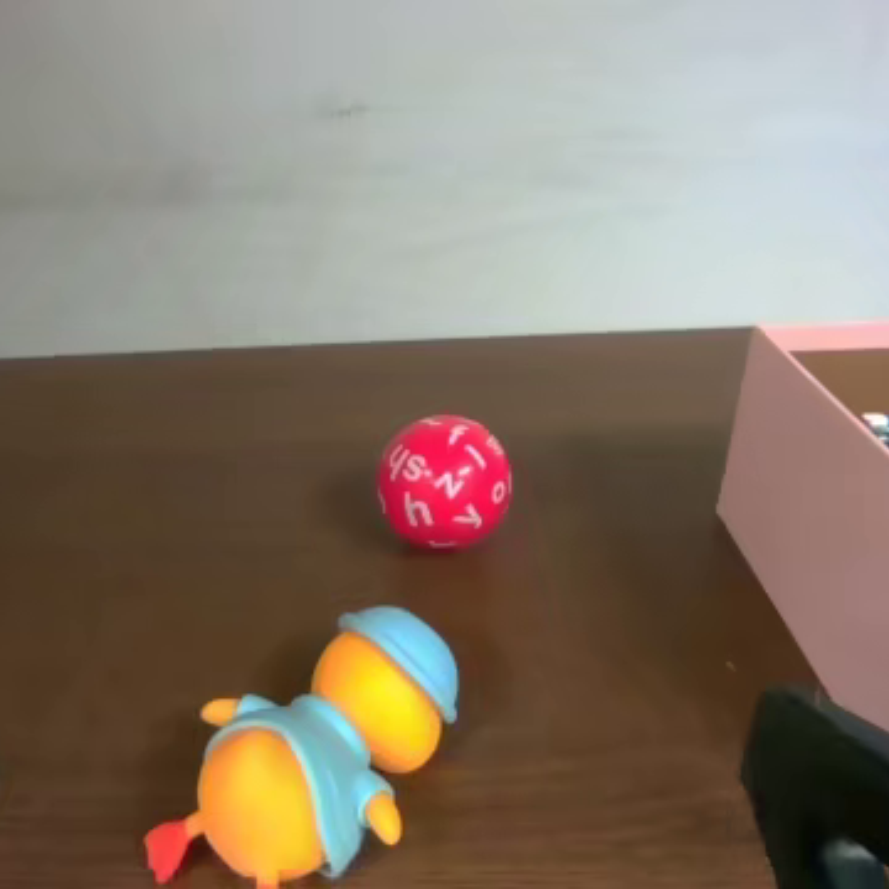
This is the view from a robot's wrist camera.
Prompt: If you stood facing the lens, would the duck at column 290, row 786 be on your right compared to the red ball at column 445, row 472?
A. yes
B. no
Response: A

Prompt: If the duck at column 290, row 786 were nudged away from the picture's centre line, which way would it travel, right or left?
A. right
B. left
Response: B

